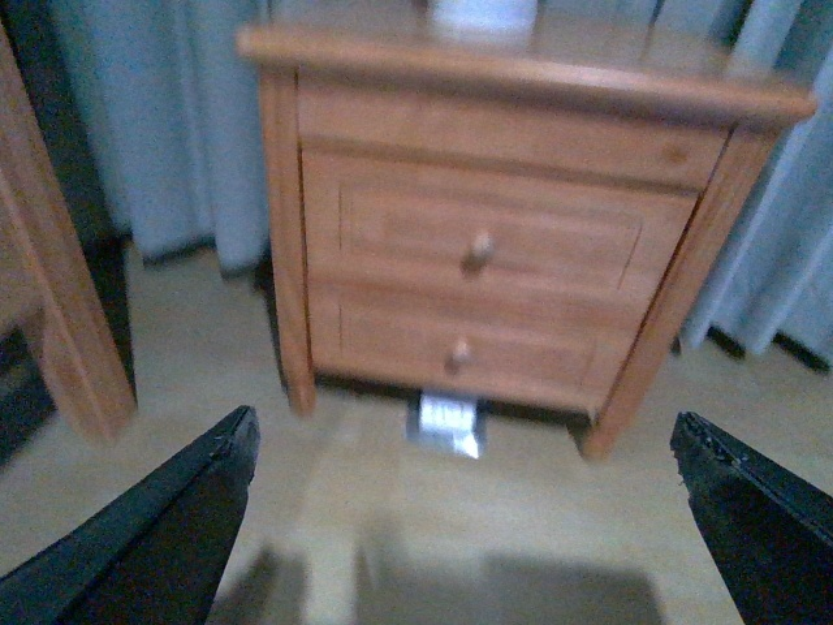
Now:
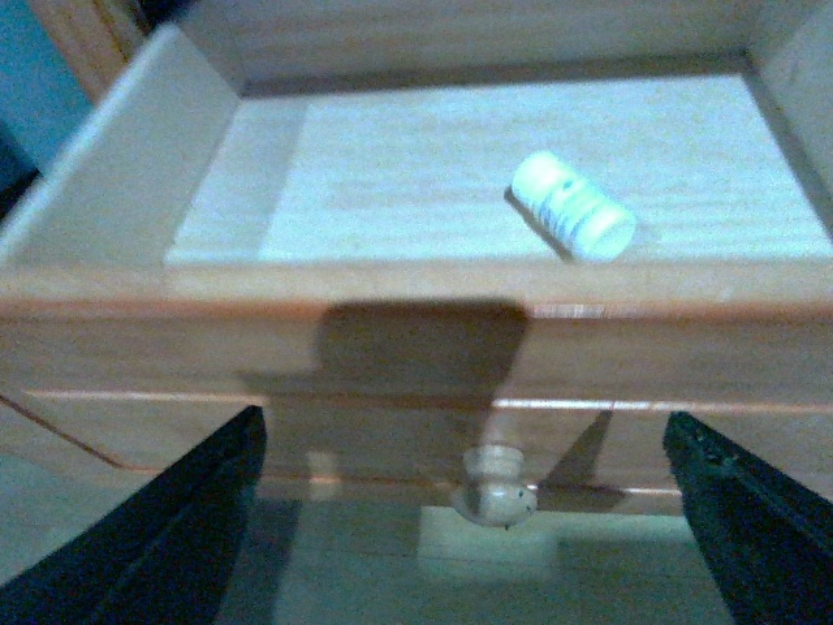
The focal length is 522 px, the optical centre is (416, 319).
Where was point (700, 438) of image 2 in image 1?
on the gripper
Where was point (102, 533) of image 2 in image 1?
on the gripper
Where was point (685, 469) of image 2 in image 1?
on the gripper
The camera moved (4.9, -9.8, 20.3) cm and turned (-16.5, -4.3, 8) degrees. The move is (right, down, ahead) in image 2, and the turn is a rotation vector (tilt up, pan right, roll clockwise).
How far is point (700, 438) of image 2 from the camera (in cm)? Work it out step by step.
In image 1: it moves with the camera, so can't triangulate
Depth ≈ 9.0 cm
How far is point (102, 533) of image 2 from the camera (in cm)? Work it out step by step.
In image 1: it moves with the camera, so can't triangulate
Depth ≈ 6.7 cm
